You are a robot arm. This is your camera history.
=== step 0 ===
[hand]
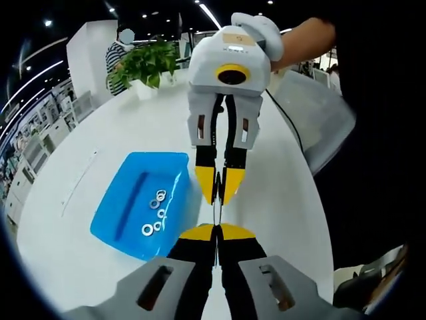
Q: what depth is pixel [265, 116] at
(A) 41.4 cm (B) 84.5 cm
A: (A) 41.4 cm
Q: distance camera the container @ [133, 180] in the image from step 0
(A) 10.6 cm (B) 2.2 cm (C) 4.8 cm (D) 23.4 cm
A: (D) 23.4 cm
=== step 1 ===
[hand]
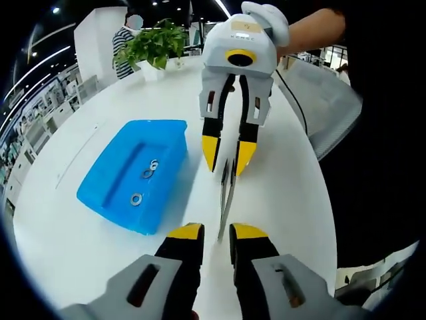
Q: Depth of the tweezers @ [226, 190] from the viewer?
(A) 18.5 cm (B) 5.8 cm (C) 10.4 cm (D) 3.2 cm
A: (A) 18.5 cm
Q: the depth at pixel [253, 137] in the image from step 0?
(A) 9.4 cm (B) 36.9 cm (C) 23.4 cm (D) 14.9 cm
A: (D) 14.9 cm
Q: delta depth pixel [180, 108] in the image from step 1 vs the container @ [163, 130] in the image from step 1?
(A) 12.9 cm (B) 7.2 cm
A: (A) 12.9 cm
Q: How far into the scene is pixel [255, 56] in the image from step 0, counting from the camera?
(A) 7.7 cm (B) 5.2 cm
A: (A) 7.7 cm
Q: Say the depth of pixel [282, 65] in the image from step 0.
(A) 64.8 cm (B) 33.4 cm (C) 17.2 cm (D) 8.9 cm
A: (C) 17.2 cm
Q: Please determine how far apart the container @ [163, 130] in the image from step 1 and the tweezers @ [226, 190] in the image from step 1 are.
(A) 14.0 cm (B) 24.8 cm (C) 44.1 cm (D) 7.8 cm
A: (A) 14.0 cm
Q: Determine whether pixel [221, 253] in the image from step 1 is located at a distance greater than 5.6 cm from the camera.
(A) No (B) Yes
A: (B) Yes
